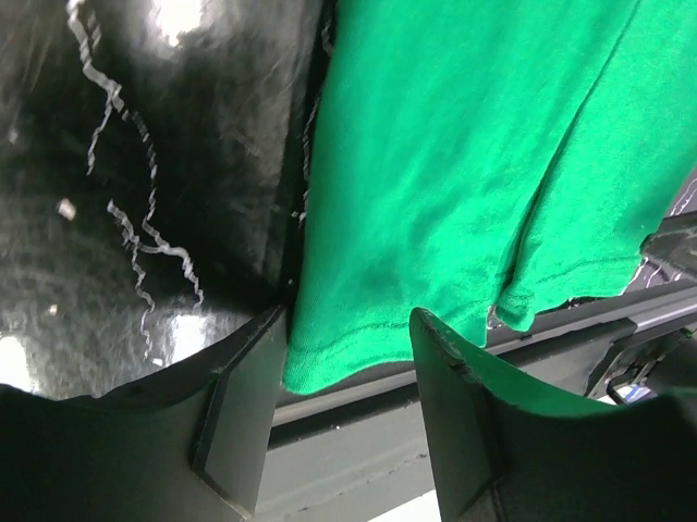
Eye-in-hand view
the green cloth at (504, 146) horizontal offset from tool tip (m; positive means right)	0.057
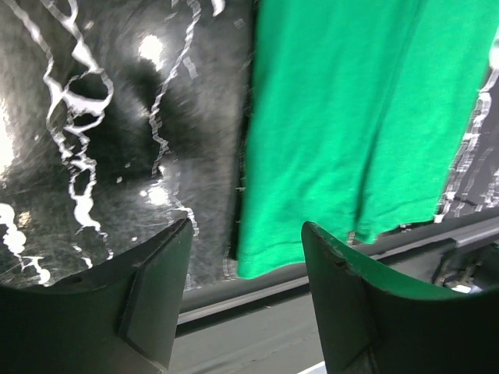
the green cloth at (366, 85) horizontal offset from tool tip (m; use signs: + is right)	0.078
